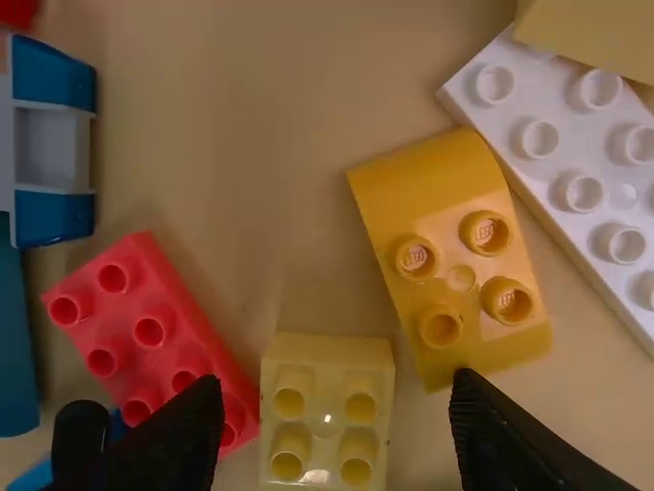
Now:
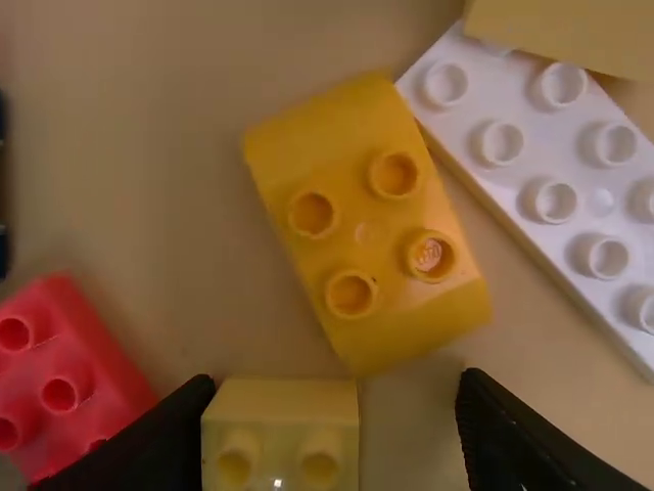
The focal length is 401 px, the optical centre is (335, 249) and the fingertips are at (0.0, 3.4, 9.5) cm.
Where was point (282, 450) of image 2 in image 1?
[330, 390]
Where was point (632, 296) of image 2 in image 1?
[646, 280]
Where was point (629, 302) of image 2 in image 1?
[643, 286]
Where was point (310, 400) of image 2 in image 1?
[352, 351]
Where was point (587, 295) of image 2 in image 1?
[604, 277]
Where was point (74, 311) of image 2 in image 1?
[159, 263]
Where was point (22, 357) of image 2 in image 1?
[119, 299]
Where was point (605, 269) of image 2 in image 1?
[623, 255]
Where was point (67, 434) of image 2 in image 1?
[155, 366]
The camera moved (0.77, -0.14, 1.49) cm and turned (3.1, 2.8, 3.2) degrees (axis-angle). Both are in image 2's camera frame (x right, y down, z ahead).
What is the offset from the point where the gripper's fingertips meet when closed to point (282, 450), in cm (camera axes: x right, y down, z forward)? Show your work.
Same point in image 1: (330, 390)
Lens distortion: small
Without the rotation = (330, 390) rotated by (-3.1, -2.8, -3.2) degrees = (319, 416)
Disparity in x = 319 - 282 = 37 px
Pixels from centre = 319 - 335 = -16 px
Depth = (focal length * move right - pixels from centre * move ahead) / disparity = (401 * 0.77 - (-16) * 1.49) / 37 = (308.77 - (-23.84)) / 37 = 332.61 / 37 = 9.0 cm
Right of the camera = (x - centre x) * depth / focal length = (282 - 335) * 9.0 / 401 = -1.2 cm
Down from the camera = (y - centre y) * depth / focal length = (450 - 249) * 9.0 / 401 = 4.5 cm
Offset = (right, down, depth) - fingertips = (-1.2, 4.5, 9.0) - (0.0, 3.4, 9.5) = (-1.2, 1.1, -0.5) cm
If I closed now, would that point be between the fingertips? yes
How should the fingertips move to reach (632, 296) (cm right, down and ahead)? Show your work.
Same point in image 1: (646, 280)
Lens distortion: small, but there's too little parallax to triangulate reliably
Depth: about 8.8 cm
Right of the camera = (x - centre x) * depth / focal length = (632 - 335) * 8.8 / 401 = 6.5 cm
Down from the camera = (y - centre y) * depth / focal length = (296 - 249) * 8.8 / 401 = 1.0 cm
Offset = (right, down, depth) - fingertips = (6.5, 1.0, 8.8) - (0.0, 3.4, 9.5) = (6.5, -2.4, -0.7) cm
If I closed now, would that point be between the fingertips? no
